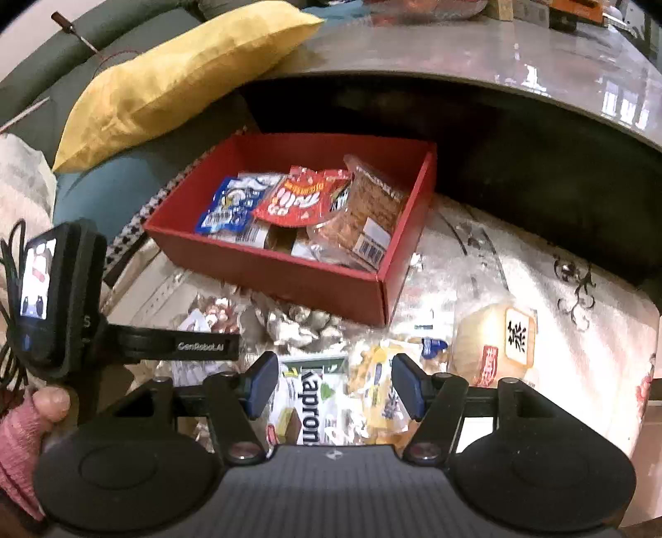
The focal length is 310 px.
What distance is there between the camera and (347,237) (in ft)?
0.858

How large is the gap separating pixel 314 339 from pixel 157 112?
321mm

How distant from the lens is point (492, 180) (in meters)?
0.266

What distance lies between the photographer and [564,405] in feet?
0.586

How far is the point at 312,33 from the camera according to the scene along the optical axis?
0.826 ft

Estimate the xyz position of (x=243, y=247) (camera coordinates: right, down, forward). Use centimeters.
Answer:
(-7.3, -3.2, 24.2)

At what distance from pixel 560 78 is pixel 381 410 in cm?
31.6

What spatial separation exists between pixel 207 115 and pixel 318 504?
0.469 meters

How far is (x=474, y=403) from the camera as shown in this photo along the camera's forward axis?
0.278 ft

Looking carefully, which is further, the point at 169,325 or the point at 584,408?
the point at 169,325

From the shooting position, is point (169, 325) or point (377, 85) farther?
point (169, 325)

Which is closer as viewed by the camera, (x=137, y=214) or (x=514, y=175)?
(x=514, y=175)

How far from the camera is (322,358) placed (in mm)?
241

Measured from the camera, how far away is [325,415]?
0.672 ft

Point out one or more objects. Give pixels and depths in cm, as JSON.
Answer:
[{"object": "green-and-white packet", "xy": [310, 397], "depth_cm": 21.5}, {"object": "yellow snack bag", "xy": [377, 389], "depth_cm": 19.7}, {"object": "yellow cushion", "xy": [178, 79], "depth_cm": 25.5}]

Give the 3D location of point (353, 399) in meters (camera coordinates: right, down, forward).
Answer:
(0.014, 0.077, 0.203)

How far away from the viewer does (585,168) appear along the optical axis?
6.98 inches

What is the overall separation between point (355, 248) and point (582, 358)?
0.222 m
